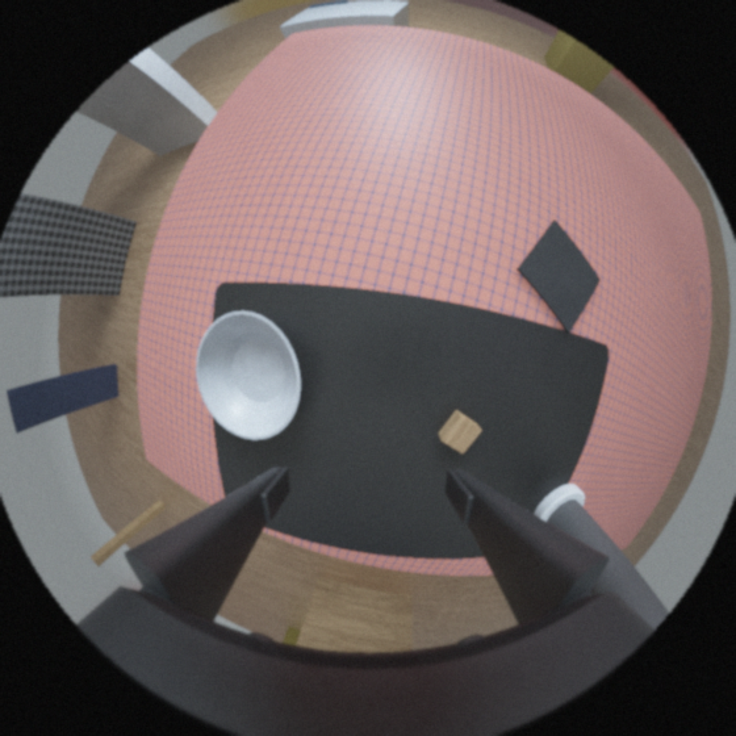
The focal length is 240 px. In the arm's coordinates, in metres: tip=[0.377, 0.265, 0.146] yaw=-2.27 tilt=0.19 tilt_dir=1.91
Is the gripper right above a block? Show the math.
Block: pixel (459, 431)
Spot straight below the gripper: (380, 410)
Offset right in the picture ≈ 0.079 m
Offset up in the picture ≈ -0.015 m
Picture right, in the arm's axes = (cos(yaw), sin(yaw)) = (cos(-2.27), sin(-2.27)) = (-0.644, -0.765)
Picture up, in the arm's axes = (-sin(yaw), cos(yaw)) = (0.765, -0.644)
Move = offset right × picture right + offset up × picture up = 0.079 × (-0.644, -0.765) + (-0.015) × (0.765, -0.644) = (-0.062, -0.051) m
Goal = tip + move = (0.377, 0.265) + (-0.062, -0.051) = (0.315, 0.214) m
Length of the move = √((-0.062)² + (-0.051)²) = 0.080 m
Lined up (within 0.02 m)? 0.080 ≥ 0.02, so no
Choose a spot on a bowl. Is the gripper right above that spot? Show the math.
Bowl: pixel (247, 375)
Spot straight below the gripper: (380, 410)
Offset right in the picture ≈ -0.146 m
Offset up in the picture ≈ 0.033 m
Picture right, in the arm's axes = (cos(yaw), sin(yaw)) = (cos(-2.27), sin(-2.27)) = (-0.644, -0.765)
Picture up, in the arm's axes = (-sin(yaw), cos(yaw)) = (0.765, -0.644)
Move = offset right × picture right + offset up × picture up = -0.146 × (-0.644, -0.765) + 0.033 × (0.765, -0.644) = (0.119, 0.090) m
Goal = tip + move = (0.377, 0.265) + (0.119, 0.090) = (0.496, 0.355) m
Length of the move = √(0.119² + 0.090²) = 0.149 m
Lined up (within 0.02 m)? 0.149 ≥ 0.02, so no
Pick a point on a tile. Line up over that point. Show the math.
Tile: pixel (560, 275)
Spot straight below the gripper: (380, 410)
Offset right in the picture ≈ 0.200 m
Offset up in the picture ≈ 0.152 m
Picture right, in the arm's axes = (cos(yaw), sin(yaw)) = (cos(-2.27), sin(-2.27)) = (-0.644, -0.765)
Picture up, in the arm's axes = (-sin(yaw), cos(yaw)) = (0.765, -0.644)
Move = offset right × picture right + offset up × picture up = 0.200 × (-0.644, -0.765) + 0.152 × (0.765, -0.644) = (-0.013, -0.251) m
Goal = tip + move = (0.377, 0.265) + (-0.013, -0.251) = (0.364, 0.014) m
Length of the move = √((-0.013)² + (-0.251)²) = 0.251 m
Lined up before moving (within 0.02 m)? 0.251 ≥ 0.02, so no
